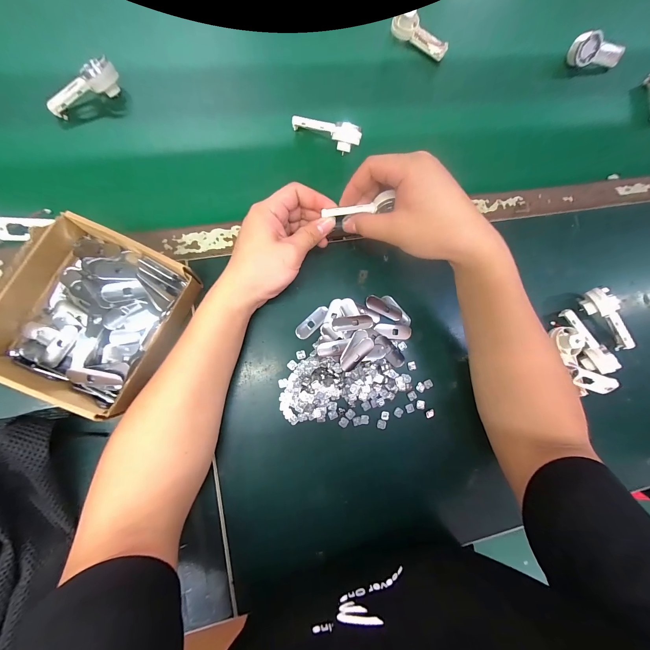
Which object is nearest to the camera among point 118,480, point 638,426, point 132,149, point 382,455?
point 118,480

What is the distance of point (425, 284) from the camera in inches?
15.11

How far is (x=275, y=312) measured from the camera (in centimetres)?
35.3

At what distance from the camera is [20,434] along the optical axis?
0.251 m

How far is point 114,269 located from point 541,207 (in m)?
0.556

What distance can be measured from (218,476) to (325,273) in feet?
0.892

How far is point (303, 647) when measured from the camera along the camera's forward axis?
0.205 metres

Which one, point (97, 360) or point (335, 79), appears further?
point (335, 79)

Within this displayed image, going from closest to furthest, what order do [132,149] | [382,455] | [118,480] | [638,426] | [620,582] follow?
[620,582]
[118,480]
[382,455]
[638,426]
[132,149]

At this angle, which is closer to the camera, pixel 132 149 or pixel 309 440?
pixel 309 440

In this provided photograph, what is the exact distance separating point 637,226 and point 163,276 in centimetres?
65.9

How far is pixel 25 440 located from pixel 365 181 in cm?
39.3

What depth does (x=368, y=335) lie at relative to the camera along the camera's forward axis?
1.147ft

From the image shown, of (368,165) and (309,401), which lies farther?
(309,401)

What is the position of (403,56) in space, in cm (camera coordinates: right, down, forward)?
(12.3, -41.9, 44.2)

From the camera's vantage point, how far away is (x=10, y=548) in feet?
0.842

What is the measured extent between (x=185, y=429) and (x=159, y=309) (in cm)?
12.8

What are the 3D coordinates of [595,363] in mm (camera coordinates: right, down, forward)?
(351, 50, 367)

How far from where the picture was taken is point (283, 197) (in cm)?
29.1

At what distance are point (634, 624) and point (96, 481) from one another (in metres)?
0.383

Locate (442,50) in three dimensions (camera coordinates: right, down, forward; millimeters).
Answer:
(174, -408, 421)

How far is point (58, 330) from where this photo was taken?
0.975 feet

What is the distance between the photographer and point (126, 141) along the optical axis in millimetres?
615
